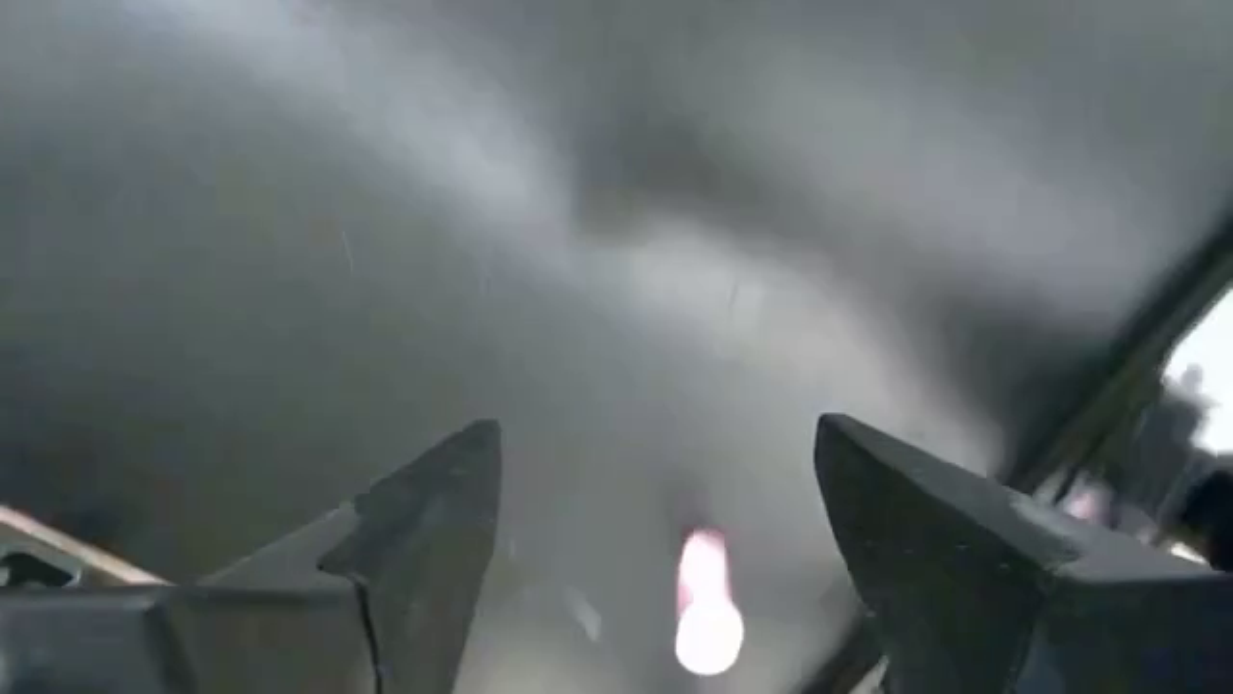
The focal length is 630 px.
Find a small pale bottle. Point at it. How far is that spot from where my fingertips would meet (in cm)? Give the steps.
Where the fingertips would meet: at (674, 449), depth ≈ 10.9 cm
Small pale bottle: at (706, 602), depth ≈ 28.5 cm
Forward = object depth - fingertip depth = 28.5 - 10.9 = 17.6 cm
Right of the fingertips ≈ 3.2 cm
Down from the fingertips ≈ 10.0 cm
Straight-line distance = √(forward² + right² + down²) = √(17.6² + 3.2² + 10.0²) = 20.5 cm
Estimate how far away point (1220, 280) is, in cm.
25.8
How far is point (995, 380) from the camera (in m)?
0.285
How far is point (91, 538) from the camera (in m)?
0.390
